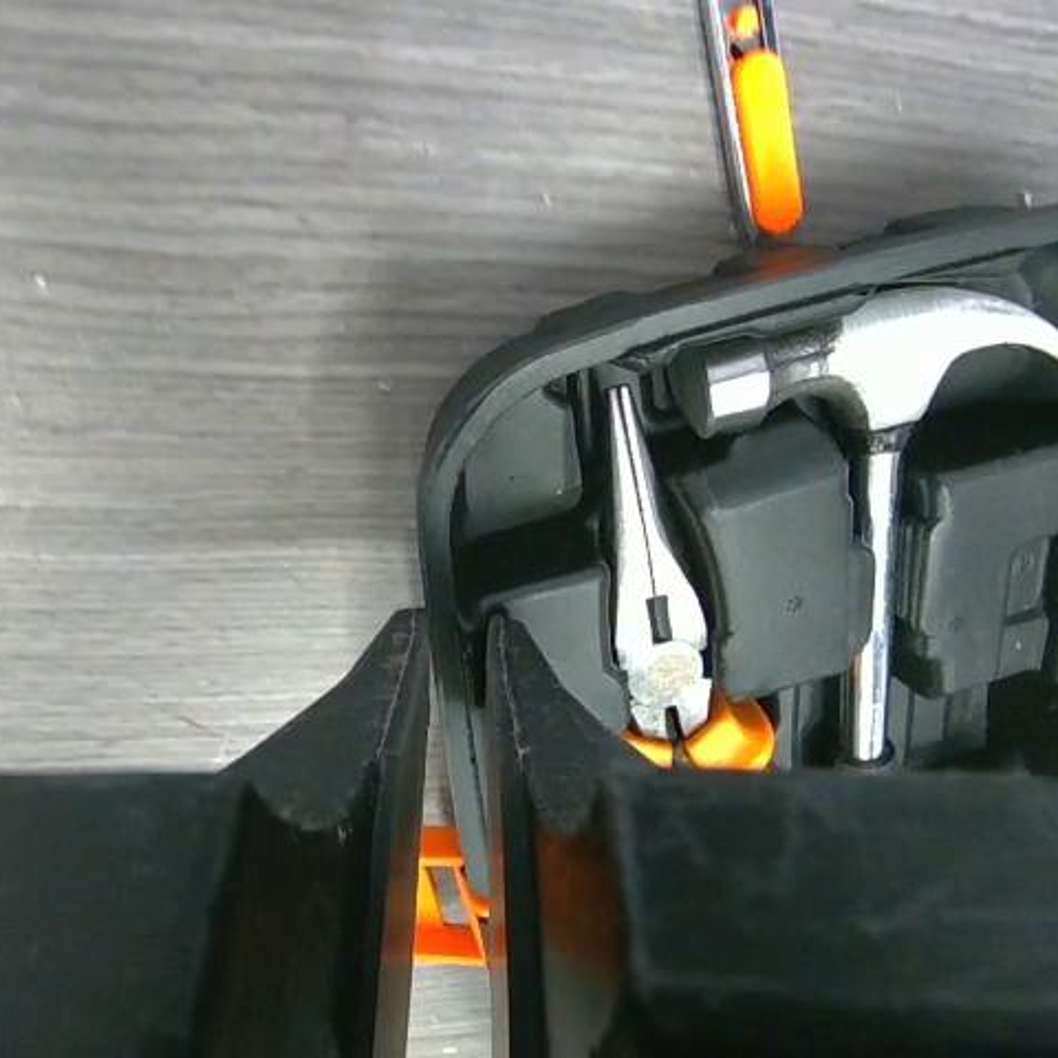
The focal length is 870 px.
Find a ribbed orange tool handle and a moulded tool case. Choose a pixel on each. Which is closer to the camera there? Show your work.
Ribbed orange tool handle: pixel (757, 76), depth ≈ 14.1 cm
Moulded tool case: pixel (1030, 600), depth ≈ 17.7 cm
Comparison: 14.1 < 17.7
Answer: ribbed orange tool handle
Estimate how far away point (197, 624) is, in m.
0.170
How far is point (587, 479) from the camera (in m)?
0.159
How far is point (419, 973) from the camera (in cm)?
22.6
